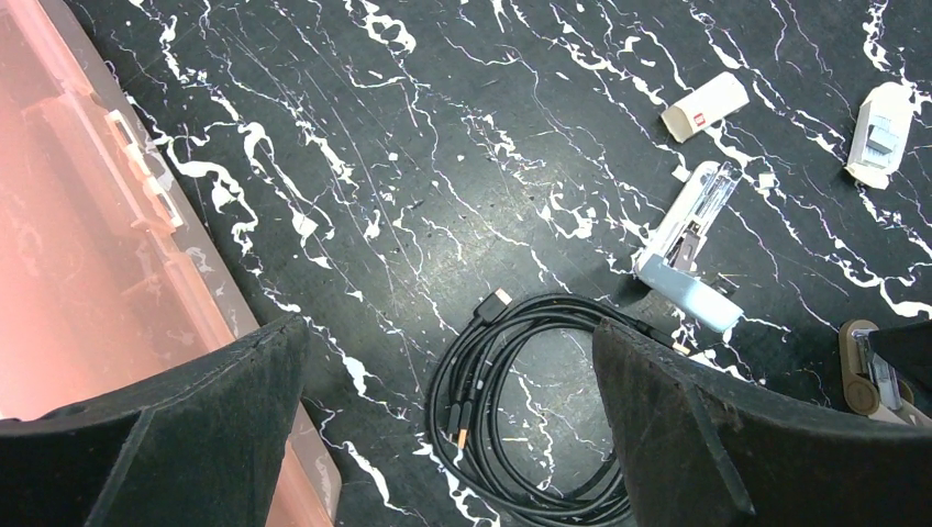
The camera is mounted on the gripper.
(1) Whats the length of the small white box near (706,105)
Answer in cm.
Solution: 6.1 centimeters
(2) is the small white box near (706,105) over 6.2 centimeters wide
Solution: no
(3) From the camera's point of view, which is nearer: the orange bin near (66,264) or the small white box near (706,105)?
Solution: the orange bin
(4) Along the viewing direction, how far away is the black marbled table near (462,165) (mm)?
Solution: 348 millimeters
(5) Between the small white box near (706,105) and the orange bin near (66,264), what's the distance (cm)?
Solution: 39.7 centimeters
